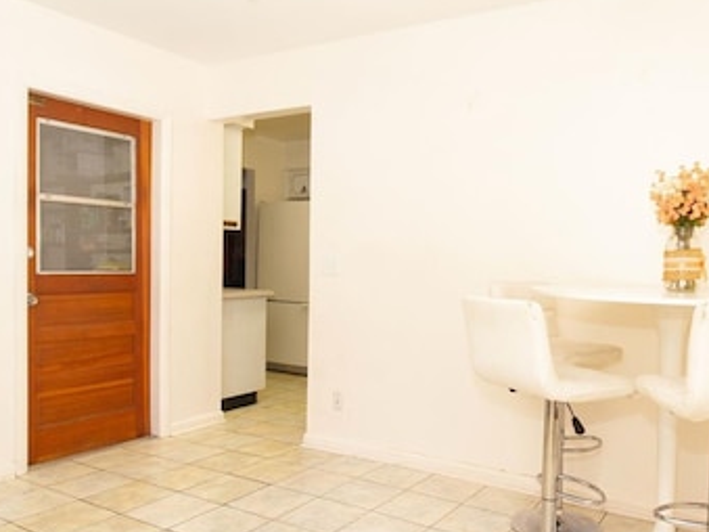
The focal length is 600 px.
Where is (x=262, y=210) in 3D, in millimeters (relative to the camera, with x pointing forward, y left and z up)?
(6745, 961, 588)

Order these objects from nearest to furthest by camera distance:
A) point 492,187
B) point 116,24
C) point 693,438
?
point 693,438
point 492,187
point 116,24

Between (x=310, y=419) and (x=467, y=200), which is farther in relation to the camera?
(x=310, y=419)

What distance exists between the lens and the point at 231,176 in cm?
492

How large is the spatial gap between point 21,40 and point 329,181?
5.75 ft

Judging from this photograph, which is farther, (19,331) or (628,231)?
(19,331)

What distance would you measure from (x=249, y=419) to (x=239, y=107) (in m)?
2.24

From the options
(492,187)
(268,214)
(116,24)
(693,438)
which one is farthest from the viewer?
(268,214)

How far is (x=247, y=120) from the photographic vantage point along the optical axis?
441 centimetres

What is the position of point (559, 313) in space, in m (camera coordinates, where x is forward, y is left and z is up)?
(2.93, -1.05, -0.24)

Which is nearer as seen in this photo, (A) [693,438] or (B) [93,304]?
(A) [693,438]

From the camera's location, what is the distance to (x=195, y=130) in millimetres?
4336

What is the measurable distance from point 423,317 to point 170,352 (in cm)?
178

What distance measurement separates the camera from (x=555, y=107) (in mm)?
2976

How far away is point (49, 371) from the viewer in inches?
144

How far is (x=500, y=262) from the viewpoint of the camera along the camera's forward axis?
10.3 ft

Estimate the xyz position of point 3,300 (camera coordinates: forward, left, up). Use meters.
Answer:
(3.39, 1.82, -0.19)

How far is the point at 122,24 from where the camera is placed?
374 centimetres

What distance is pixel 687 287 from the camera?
2.15 metres

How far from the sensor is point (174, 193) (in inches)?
163

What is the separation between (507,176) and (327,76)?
54.4 inches

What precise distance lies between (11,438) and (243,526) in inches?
60.4

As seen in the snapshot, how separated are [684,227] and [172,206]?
3117 mm
